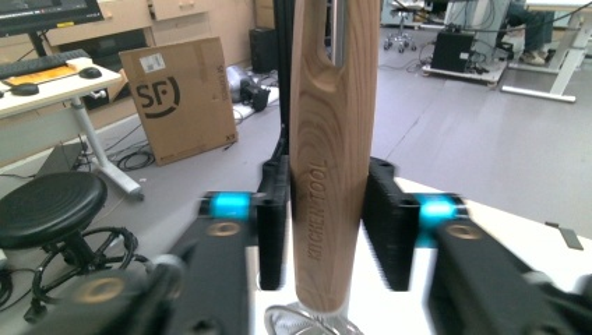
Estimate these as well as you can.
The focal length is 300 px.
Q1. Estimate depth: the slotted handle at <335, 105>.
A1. 0.09 metres.

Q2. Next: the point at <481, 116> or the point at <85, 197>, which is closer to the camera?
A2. The point at <85, 197>.

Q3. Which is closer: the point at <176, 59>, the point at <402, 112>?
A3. The point at <176, 59>.

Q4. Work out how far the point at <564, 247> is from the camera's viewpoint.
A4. 0.49 metres.

